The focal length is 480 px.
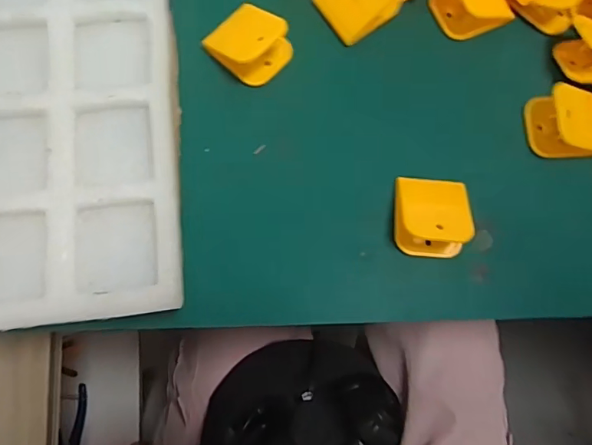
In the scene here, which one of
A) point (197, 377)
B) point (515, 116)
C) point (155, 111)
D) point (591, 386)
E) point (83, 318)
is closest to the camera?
point (83, 318)

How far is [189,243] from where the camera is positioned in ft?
1.11

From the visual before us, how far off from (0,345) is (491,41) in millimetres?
472

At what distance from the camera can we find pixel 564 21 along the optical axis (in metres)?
0.38

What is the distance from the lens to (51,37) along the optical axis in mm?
338

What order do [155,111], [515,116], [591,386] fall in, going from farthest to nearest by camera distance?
[591,386], [515,116], [155,111]

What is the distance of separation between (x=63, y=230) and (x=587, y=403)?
113.8cm

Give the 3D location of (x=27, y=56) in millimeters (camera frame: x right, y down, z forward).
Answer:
(-186, -115, 335)

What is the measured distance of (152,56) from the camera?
0.34 meters

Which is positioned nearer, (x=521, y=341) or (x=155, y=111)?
(x=155, y=111)

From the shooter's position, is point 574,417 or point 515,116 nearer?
point 515,116

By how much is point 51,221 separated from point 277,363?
0.26 m

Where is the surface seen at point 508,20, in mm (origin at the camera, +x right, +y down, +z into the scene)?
(166, -158, 377)

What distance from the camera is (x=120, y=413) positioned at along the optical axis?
0.67 meters

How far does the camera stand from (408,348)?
0.46 m

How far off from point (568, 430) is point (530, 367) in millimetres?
148

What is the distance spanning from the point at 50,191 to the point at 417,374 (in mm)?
348

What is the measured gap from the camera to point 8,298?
299 mm

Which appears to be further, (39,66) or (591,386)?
(591,386)

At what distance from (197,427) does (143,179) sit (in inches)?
11.89

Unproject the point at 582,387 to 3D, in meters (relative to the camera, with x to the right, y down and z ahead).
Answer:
(0.622, 0.359, 1.048)

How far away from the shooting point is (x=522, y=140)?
0.36 meters

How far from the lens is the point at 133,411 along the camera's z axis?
2.187ft
